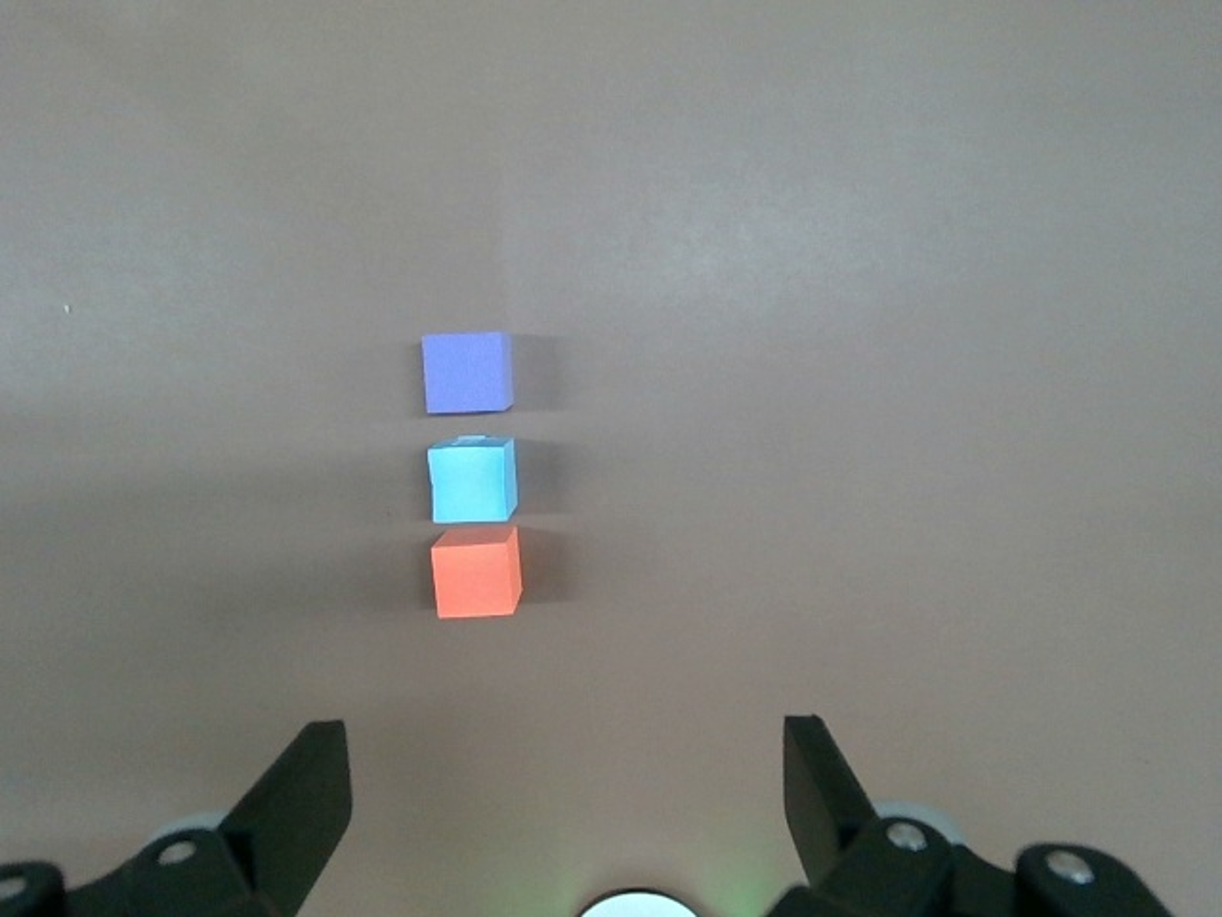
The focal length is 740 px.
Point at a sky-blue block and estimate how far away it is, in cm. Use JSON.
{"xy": [472, 469], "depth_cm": 58.2}
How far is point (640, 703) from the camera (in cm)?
68.0
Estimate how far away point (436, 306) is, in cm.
61.8
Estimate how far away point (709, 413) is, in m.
0.632
